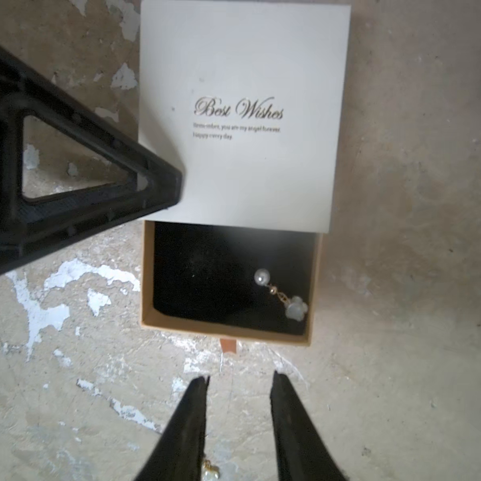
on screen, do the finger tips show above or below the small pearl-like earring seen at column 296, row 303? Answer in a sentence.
In the picture, the finger tips are below the small pearl-like earring seen at column 296, row 303.
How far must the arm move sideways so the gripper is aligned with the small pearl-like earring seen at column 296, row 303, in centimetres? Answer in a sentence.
Lining my fingers up with the small pearl-like earring seen at column 296, row 303 takes a sideways move of 3.1 cm right.
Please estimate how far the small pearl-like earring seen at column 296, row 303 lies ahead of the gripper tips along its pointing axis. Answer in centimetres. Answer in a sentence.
The forward distance from the fingertips along the approach axis to the small pearl-like earring seen at column 296, row 303 is 5.2 cm.
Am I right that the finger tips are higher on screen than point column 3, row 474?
Yes.
